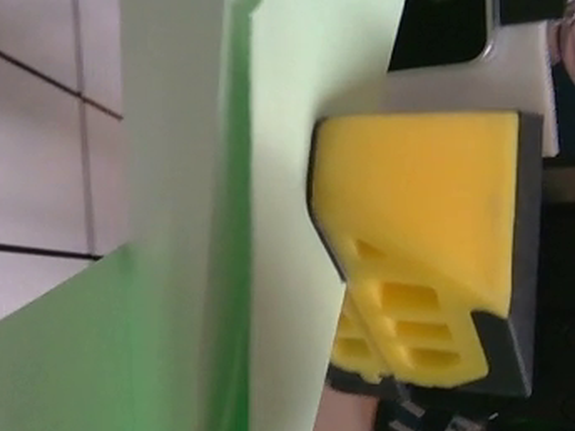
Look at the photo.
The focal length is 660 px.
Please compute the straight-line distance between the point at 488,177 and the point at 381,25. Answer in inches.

about 1.3 inches

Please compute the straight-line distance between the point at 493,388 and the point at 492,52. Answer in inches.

about 3.5 inches

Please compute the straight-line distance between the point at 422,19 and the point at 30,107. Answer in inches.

about 9.4 inches

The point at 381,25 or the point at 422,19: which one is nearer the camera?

the point at 381,25

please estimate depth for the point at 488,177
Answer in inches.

about 4.3 inches

